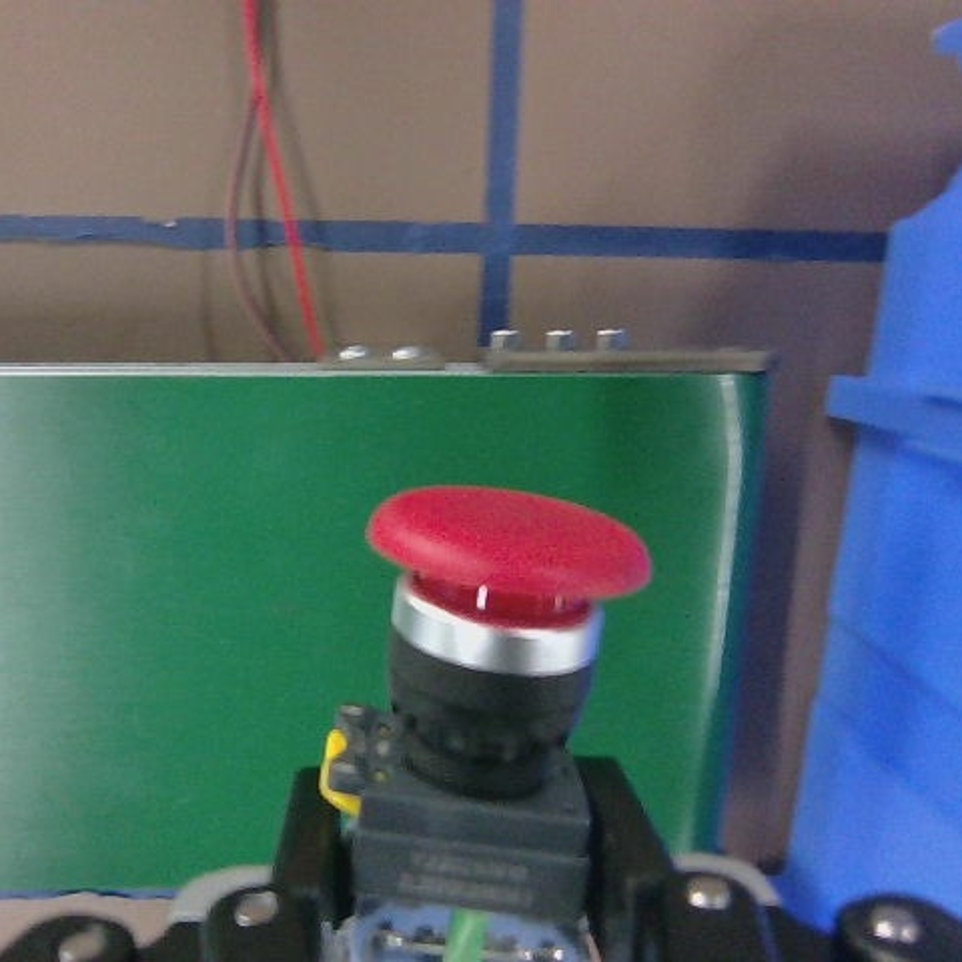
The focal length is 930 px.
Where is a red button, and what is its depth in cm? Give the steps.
Position in the image: (490, 552)
Edges: (370, 542), (649, 570)
Size in the image = sqrt((649 - 370)^2 + (570 - 542)^2) = 280 px
Real size ≈ 4.2 cm
Depth = focal length * real size / size in the image = 930 * 4.2 / 280 = 13.9 cm
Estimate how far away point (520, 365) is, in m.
0.25
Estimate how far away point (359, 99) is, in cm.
29.6
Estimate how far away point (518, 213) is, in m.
0.31
